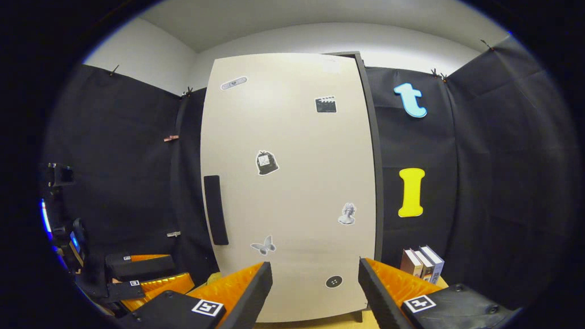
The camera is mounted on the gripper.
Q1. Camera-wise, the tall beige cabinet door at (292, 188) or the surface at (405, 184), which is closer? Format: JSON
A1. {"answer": "tall beige cabinet door at (292, 188)"}

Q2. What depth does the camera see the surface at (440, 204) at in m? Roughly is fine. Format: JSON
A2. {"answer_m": 0.76}

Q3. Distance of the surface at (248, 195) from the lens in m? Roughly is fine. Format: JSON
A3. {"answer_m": 0.37}

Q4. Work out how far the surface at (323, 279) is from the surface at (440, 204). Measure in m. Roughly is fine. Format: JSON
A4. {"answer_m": 0.86}

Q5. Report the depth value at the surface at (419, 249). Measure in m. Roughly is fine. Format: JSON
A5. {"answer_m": 0.49}

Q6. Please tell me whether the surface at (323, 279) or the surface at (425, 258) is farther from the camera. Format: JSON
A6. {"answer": "surface at (425, 258)"}

